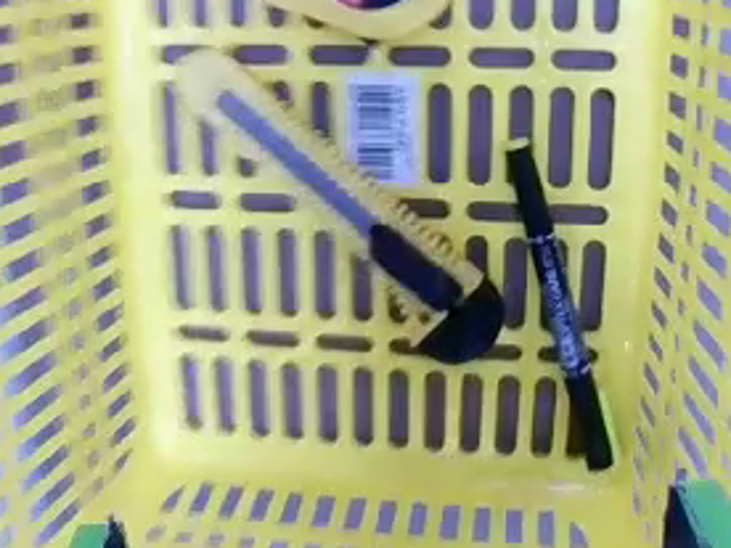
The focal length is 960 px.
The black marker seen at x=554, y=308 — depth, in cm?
The depth of the black marker seen at x=554, y=308 is 33 cm.

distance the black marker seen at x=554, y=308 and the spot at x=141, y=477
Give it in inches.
The distance separating the black marker seen at x=554, y=308 and the spot at x=141, y=477 is roughly 7 in.

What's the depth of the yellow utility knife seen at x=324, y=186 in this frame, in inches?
In this image, the depth of the yellow utility knife seen at x=324, y=186 is roughly 13 in.

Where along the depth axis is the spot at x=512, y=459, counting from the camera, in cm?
The range from the camera to the spot at x=512, y=459 is 37 cm.

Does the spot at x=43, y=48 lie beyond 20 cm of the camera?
yes

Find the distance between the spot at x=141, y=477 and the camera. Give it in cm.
Relative to the camera, the spot at x=141, y=477 sits at a depth of 37 cm.

